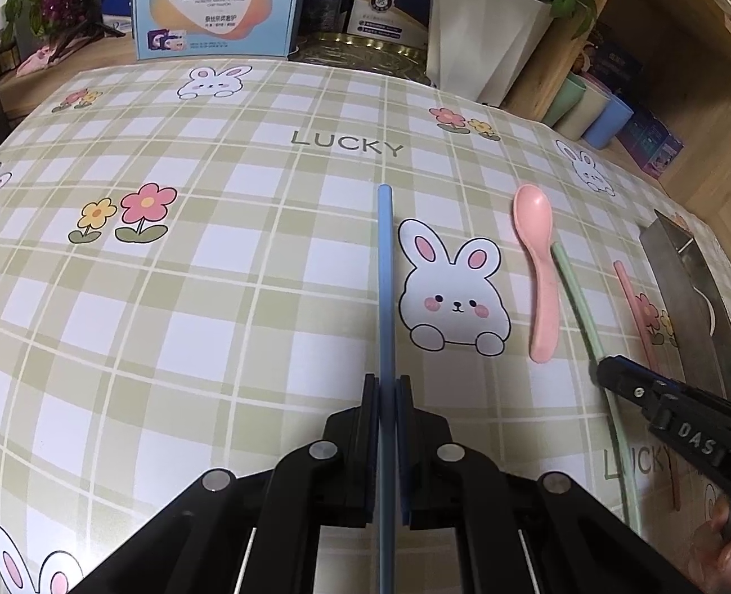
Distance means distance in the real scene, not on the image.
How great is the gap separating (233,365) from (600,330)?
24.3 centimetres

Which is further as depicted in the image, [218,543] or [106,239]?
[106,239]

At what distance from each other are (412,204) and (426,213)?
0.012 metres

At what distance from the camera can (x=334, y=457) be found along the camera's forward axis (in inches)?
3.04

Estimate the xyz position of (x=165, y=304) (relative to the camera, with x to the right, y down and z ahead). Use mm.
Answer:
(-106, 4, 161)

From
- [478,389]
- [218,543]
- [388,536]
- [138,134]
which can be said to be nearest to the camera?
[218,543]

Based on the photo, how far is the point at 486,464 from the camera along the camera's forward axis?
0.246 ft

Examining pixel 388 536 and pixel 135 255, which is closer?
pixel 388 536

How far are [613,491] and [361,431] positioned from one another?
7.22 inches

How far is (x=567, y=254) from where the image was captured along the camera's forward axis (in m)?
0.249

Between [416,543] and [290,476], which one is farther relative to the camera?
[416,543]

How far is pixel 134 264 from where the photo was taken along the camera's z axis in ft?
0.553

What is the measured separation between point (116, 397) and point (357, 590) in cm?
14.0

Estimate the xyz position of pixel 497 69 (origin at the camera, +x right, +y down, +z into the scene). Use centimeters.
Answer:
(17.0, -30.2, 36.2)

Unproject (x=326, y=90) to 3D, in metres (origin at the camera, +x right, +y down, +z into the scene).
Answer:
(-0.044, -0.215, 0.315)

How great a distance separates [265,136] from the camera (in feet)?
0.823

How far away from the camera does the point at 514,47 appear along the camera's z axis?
0.322 m

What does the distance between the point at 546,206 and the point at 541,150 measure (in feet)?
0.514

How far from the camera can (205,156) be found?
0.743ft

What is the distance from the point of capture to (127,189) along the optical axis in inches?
7.72

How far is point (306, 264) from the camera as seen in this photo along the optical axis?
0.630 feet

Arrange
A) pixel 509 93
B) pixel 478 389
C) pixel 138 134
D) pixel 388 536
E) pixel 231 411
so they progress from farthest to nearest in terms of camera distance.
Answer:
pixel 509 93 → pixel 138 134 → pixel 478 389 → pixel 231 411 → pixel 388 536

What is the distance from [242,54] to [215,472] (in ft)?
1.794
